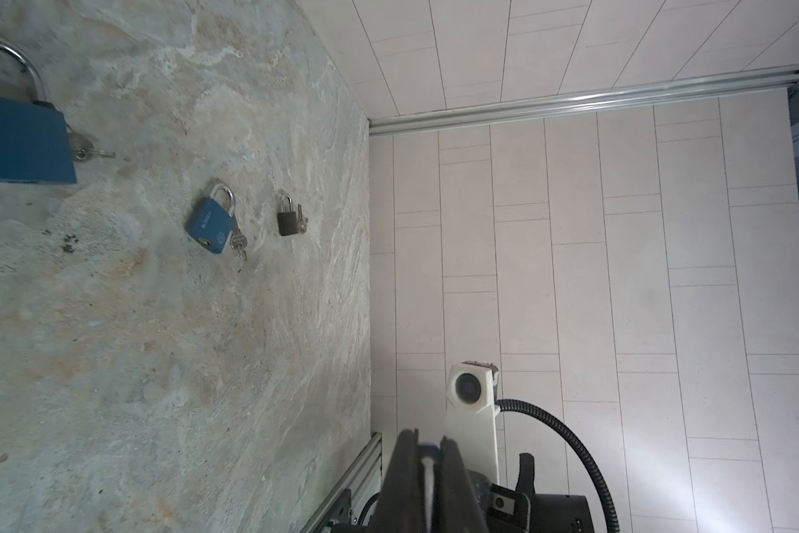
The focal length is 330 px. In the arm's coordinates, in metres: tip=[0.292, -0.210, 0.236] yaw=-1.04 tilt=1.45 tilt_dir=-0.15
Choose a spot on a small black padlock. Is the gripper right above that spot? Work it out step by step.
Small black padlock: pixel (287, 221)
Spot straight below the gripper: (411, 448)
Error right in the picture ≈ 0.234 m (measured in the arm's xy plane; from this camera angle, the point appears left of the landing spot)
Error up in the picture ≈ 0.223 m
Picture right, in the arm's axes = (cos(yaw), sin(yaw)) = (cos(-1.04), sin(-1.04)) = (0.506, -0.862)
Picture up, in the arm's axes = (-sin(yaw), cos(yaw)) = (0.862, 0.506)
Move = error right × picture right + error up × picture up = 0.234 × (0.506, -0.862) + 0.223 × (0.862, 0.506) = (0.311, -0.089) m
New position = tip + move = (0.292, -0.210) + (0.311, -0.089) = (0.603, -0.299) m
Distance to move = √(0.311² + (-0.089)²) = 0.323 m
Lined up (within 0.02 m)? 0.323 ≥ 0.02, so no
